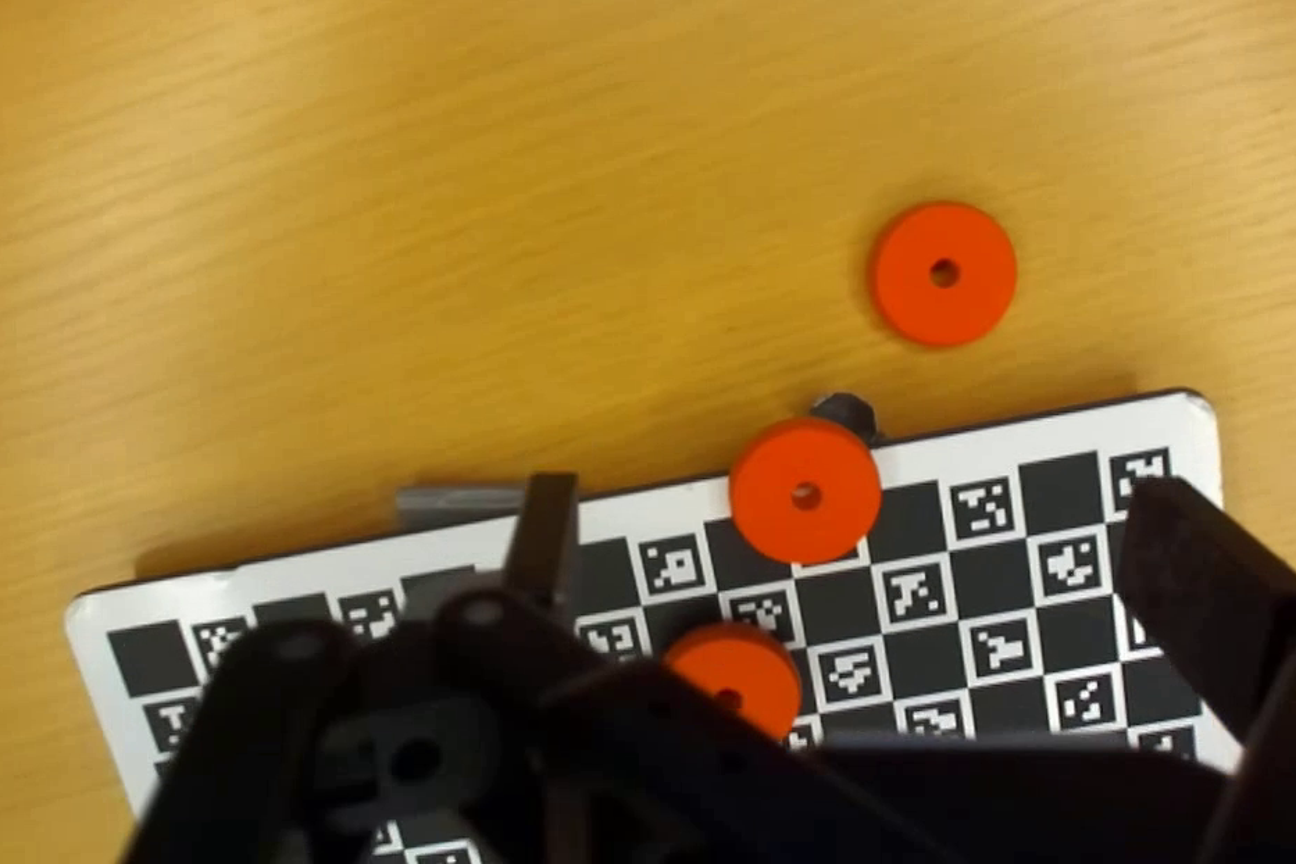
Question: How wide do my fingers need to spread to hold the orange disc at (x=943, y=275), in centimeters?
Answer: Just about 3.7 centimeters.

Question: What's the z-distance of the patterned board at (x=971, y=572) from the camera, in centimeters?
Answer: I'd say 26.3 centimeters.

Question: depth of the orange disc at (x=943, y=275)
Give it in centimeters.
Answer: About 26.6 centimeters.

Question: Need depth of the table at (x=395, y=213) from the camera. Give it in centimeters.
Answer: That's 26.9 centimeters.

